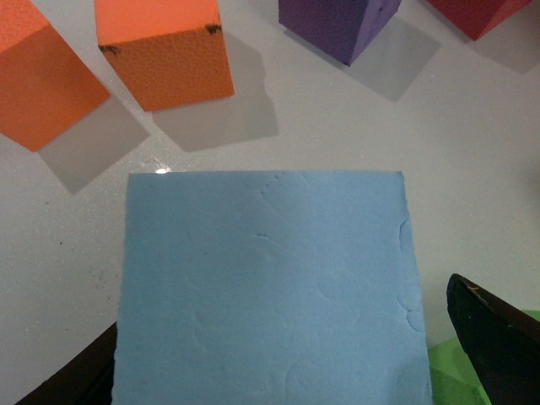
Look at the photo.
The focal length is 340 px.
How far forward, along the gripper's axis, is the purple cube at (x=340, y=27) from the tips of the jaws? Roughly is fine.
Estimated 15 centimetres.
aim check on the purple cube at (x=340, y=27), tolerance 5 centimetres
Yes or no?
no
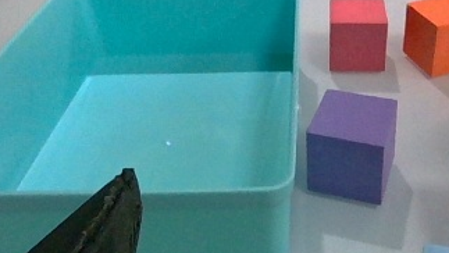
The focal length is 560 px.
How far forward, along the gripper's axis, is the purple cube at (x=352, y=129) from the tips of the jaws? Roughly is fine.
Estimated 24 centimetres.
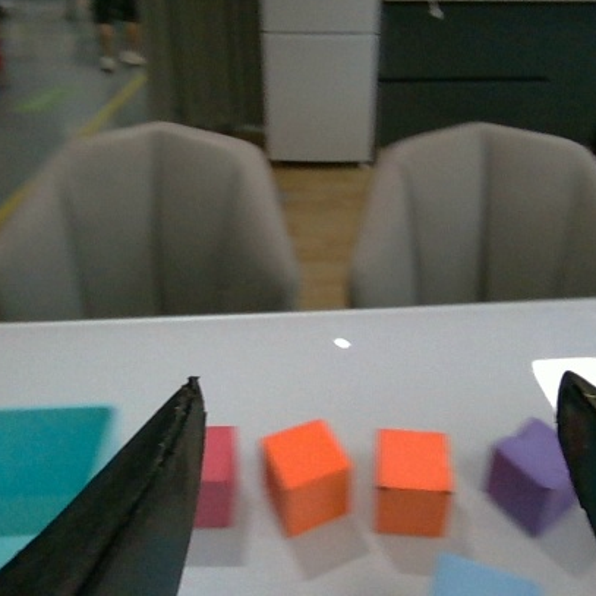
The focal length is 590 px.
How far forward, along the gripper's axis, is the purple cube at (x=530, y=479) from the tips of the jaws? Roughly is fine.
Estimated 23 centimetres.
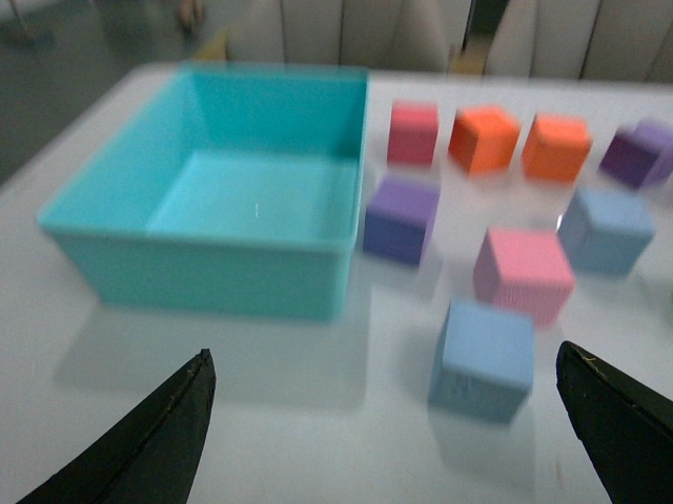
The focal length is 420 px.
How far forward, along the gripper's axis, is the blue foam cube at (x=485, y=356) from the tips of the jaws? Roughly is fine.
Estimated 13 centimetres.
